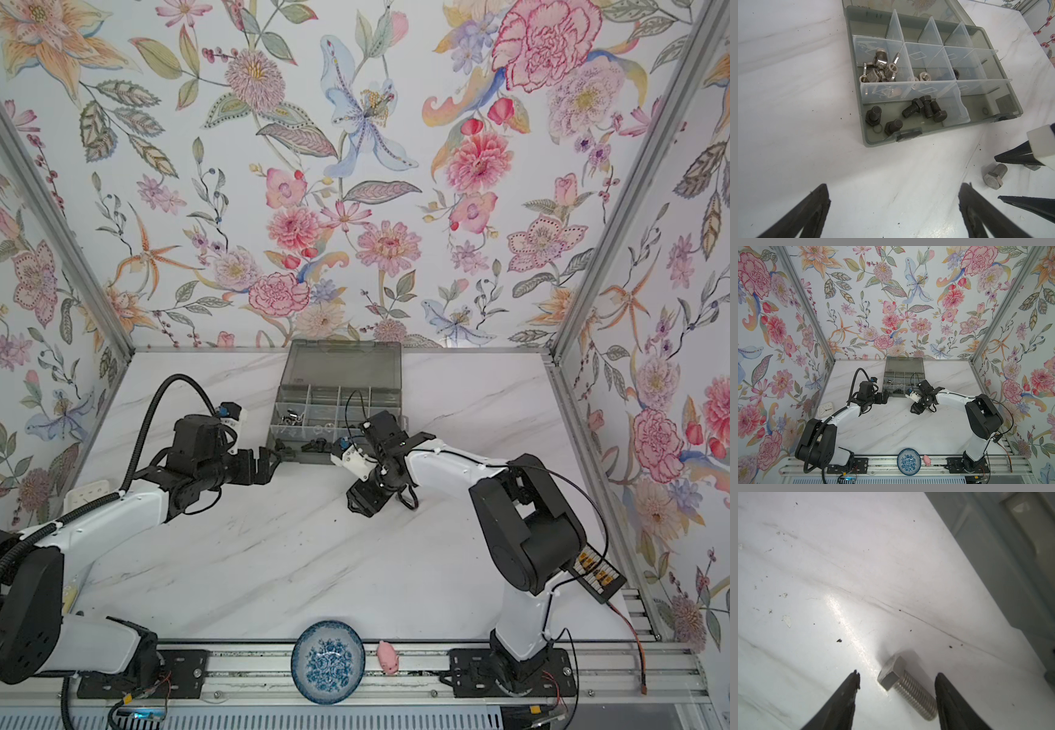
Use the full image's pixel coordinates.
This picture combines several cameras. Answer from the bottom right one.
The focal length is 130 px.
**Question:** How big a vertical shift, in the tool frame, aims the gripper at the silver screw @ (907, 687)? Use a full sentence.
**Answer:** In end-effector coordinates, the vertical delta from the gripper's pointing axis to the silver screw @ (907, 687) is 0.7 centimetres down.

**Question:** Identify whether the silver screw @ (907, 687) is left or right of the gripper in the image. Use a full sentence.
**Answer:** Measured against the claw, the silver screw @ (907, 687) lies right.

